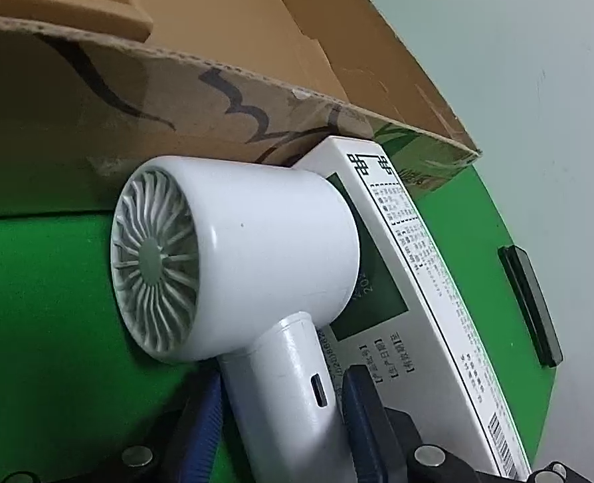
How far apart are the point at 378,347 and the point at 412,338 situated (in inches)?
0.50

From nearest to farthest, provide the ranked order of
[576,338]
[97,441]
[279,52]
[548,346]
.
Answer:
[97,441] < [279,52] < [548,346] < [576,338]

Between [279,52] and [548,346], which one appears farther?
[548,346]

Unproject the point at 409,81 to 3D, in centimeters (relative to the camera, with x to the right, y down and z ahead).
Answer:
(8.5, -12.1, 28.5)

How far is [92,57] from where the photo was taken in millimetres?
65

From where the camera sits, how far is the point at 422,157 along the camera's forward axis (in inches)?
7.92

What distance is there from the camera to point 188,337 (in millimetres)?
92

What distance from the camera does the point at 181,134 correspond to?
10.3 cm

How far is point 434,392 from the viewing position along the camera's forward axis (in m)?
0.12

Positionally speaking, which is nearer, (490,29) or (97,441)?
(97,441)

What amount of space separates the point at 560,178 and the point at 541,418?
1.281 ft

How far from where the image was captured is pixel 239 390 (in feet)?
0.35

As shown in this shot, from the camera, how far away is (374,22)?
0.981 feet

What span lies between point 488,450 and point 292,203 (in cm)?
9.3

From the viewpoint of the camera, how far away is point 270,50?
270mm

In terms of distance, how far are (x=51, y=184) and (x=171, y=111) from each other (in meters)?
0.04

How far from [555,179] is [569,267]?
145 mm

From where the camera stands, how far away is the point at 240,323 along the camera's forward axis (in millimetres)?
95

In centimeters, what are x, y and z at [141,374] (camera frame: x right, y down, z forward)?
(-4.7, 3.9, 11.2)

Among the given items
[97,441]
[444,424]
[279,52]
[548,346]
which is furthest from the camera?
[548,346]

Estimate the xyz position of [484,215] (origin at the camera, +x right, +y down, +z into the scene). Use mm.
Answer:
(259, -39, 524)

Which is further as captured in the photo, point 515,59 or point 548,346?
point 515,59

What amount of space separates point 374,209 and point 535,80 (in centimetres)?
64.2
